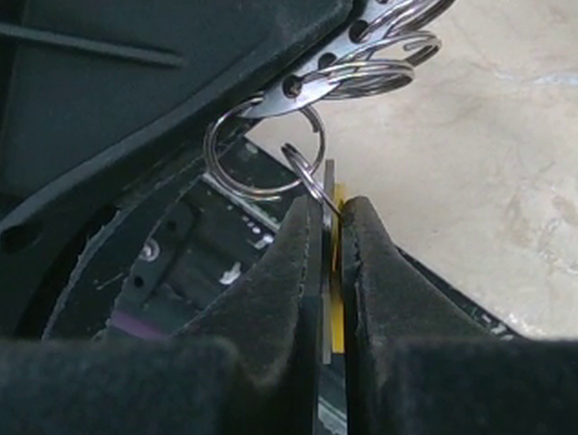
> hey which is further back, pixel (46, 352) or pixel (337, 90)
Pixel (337, 90).
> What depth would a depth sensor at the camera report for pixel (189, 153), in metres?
Looks like 0.147 meters.
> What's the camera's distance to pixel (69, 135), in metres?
It's about 0.145 meters away.
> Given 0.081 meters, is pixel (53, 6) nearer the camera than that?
Nope.
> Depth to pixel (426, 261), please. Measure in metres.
0.378 meters, roughly.
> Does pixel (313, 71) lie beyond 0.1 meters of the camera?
Yep.
